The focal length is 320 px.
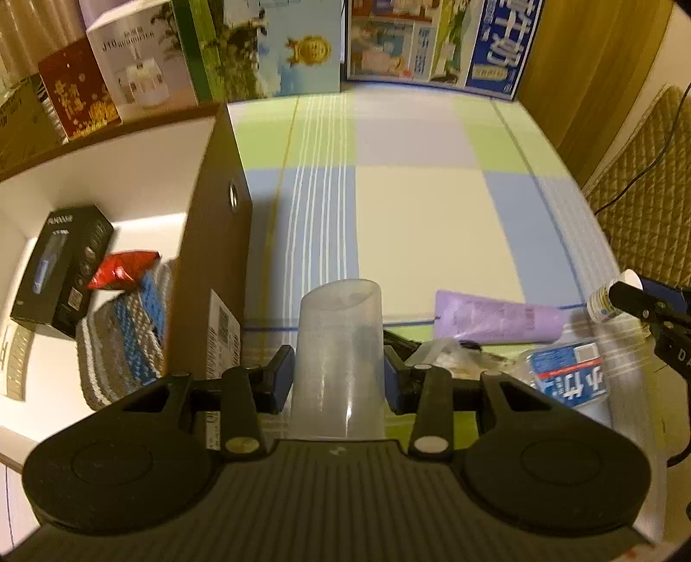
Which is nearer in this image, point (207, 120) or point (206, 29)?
point (207, 120)

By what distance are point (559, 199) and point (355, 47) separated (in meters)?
0.33

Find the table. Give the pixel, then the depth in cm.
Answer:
(432, 234), 28.0 cm

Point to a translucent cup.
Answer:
[339, 346]

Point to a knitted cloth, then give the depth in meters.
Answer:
[125,342], 0.201 meters

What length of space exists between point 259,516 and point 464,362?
16.7cm

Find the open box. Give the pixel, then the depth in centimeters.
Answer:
(129, 173), 23.0 centimeters

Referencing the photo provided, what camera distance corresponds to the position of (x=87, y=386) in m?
0.18

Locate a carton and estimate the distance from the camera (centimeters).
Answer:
(60, 268), 20.5 centimeters

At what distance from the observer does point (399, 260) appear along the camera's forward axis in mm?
266

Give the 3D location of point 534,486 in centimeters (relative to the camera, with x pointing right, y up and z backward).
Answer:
(3.6, -3.8, -4.0)

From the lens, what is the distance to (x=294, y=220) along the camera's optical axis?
286mm

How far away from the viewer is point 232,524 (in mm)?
39

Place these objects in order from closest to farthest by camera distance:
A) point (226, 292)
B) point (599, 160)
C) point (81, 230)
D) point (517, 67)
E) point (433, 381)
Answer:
point (433, 381) < point (226, 292) < point (81, 230) < point (517, 67) < point (599, 160)

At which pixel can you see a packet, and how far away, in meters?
[123, 268], 0.209 meters

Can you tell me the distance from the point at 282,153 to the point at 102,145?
192mm

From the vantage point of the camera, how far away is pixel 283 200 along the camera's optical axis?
29.8cm

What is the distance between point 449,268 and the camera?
0.26m

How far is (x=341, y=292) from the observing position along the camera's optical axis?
0.465 ft

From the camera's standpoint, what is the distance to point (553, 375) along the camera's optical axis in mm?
185

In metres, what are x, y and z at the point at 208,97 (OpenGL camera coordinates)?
(-0.180, 0.244, -0.374)

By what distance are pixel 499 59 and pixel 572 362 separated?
1.386ft

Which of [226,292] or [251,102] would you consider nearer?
[226,292]
